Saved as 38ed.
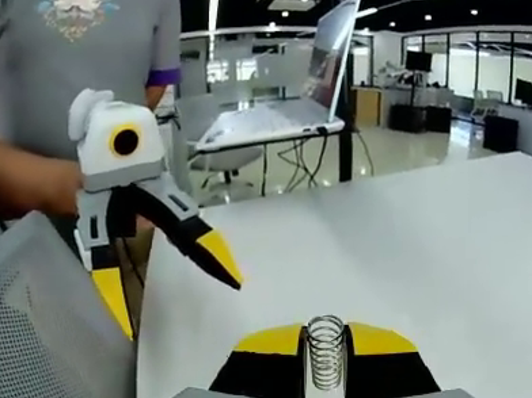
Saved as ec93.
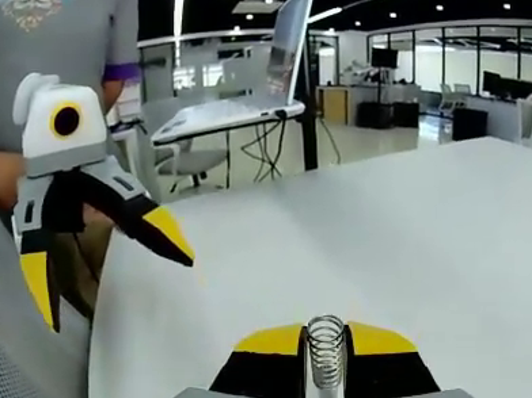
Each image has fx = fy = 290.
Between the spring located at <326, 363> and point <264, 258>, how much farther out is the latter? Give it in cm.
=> 22.6
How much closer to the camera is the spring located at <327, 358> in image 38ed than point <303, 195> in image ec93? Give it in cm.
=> 39.0
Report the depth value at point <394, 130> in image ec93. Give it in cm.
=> 422.9
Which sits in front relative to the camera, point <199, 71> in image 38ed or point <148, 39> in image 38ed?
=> point <148, 39> in image 38ed
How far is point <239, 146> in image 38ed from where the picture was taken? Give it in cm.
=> 50.5
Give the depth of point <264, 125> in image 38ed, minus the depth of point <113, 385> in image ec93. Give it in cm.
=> 37.9
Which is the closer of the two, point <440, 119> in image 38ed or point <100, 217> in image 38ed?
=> point <100, 217> in image 38ed
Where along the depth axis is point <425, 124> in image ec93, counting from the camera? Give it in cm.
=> 425.0
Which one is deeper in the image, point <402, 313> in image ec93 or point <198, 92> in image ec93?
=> point <198, 92> in image ec93
